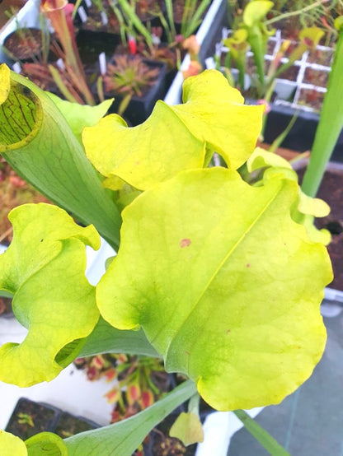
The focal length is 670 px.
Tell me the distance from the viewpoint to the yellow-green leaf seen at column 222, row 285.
It's roughly 29.2 cm from the lens.

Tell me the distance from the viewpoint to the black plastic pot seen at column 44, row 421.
It's roughly 61.0 cm from the lens.

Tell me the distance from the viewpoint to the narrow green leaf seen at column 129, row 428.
It's roughly 40.9 cm from the lens.

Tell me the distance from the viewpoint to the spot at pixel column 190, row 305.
It's roughly 30.0 cm from the lens.

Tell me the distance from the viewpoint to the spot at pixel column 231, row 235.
It's roughly 28.8 cm from the lens.

